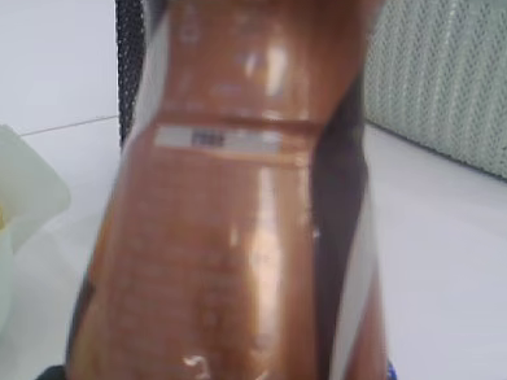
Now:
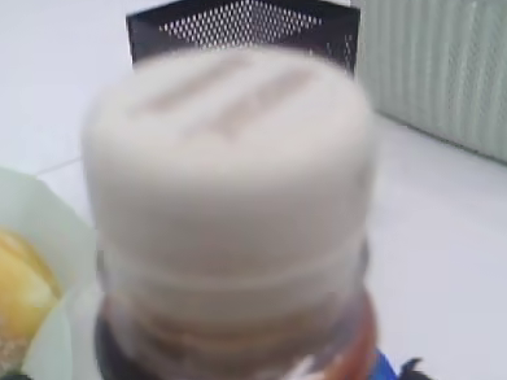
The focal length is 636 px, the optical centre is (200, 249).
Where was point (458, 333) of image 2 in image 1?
[451, 330]
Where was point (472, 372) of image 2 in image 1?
[467, 370]
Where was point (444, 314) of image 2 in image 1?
[435, 310]
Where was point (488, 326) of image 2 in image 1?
[483, 325]
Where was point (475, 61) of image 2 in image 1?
[472, 64]
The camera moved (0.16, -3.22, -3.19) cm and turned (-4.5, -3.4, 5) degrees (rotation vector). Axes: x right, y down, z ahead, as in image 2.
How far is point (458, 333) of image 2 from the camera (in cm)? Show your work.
In image 1: (451, 330)
Lens distortion: small
With the camera's turn undone = (451, 330) rotated by (4.5, 3.4, -5) degrees = (498, 257)
Shift in y = 257 - 333 = -76 px
Pixels from centre = 257 - 249 = 8 px
Depth = (focal length * move down - pixels from centre * move ahead) / shift = (636 * (-3.22) - 8 * (-3.19)) / (-76) = (-2047.92 - (-25.52)) / (-76) = -2022.4 / (-76) = 26.6 cm
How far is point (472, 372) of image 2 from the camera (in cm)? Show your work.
In image 1: (467, 370)
Lens distortion: small
With the camera's turn undone = (467, 370) rotated by (4.5, 3.4, -5) degrees = (517, 296)
Shift in y = 296 - 372 = -76 px
Pixels from centre = 296 - 249 = 47 px
Depth = (focal length * move down - pixels from centre * move ahead) / shift = (636 * (-3.22) - 47 * (-3.19)) / (-76) = (-2047.92 - (-149.93)) / (-76) = -1897.99 / (-76) = 25.0 cm
